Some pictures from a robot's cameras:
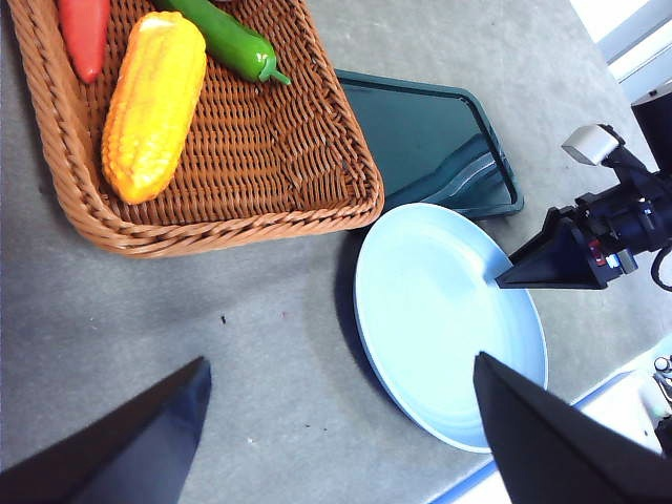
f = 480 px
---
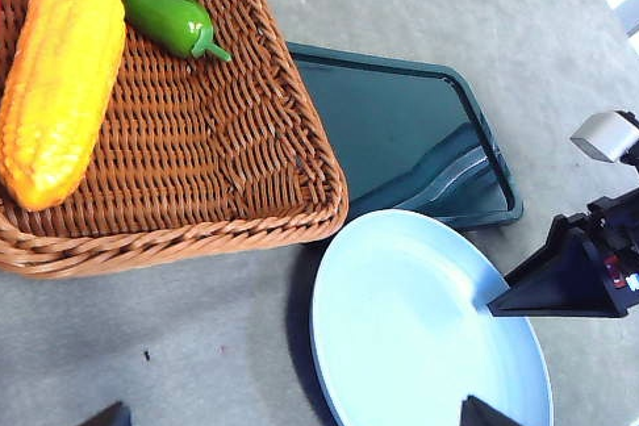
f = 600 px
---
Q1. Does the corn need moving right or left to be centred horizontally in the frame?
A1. right

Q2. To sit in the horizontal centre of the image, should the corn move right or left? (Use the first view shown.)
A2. right

